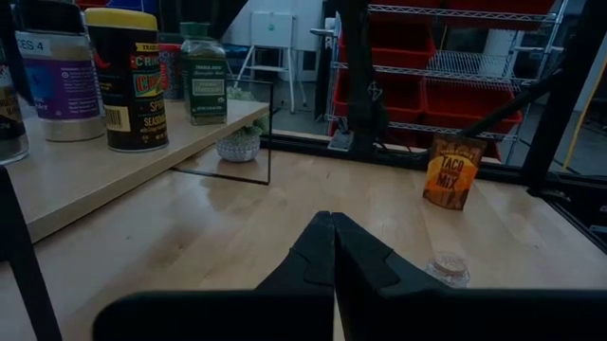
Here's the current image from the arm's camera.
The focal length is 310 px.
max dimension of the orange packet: 124 mm
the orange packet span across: 73 mm
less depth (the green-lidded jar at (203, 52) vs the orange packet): The green-lidded jar
